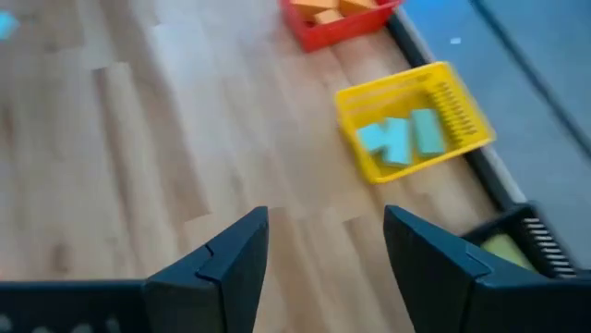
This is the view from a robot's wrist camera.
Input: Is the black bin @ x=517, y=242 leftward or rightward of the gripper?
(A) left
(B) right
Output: B
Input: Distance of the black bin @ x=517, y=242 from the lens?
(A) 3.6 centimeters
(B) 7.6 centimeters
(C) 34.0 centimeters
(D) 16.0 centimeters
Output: C
